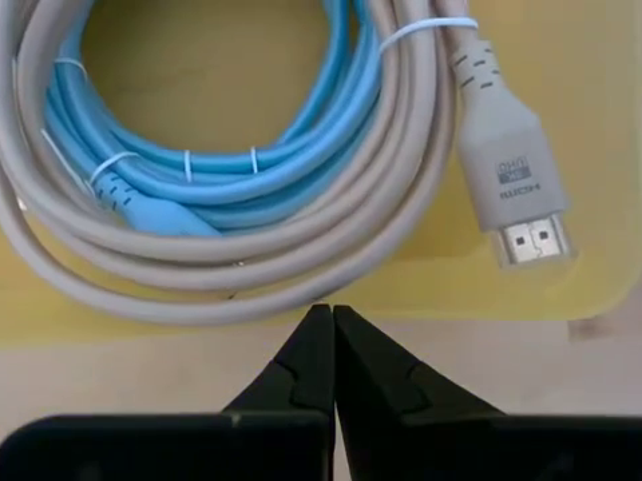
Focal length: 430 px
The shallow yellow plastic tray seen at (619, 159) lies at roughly 15.7 centimetres from the camera.
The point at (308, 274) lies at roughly 11.8 centimetres from the camera.
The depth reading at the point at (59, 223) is 11.5 centimetres.
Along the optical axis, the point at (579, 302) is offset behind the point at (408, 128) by 4.3 centimetres.
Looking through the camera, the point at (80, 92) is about 13.0 centimetres away.
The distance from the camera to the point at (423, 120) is 11.8 centimetres.
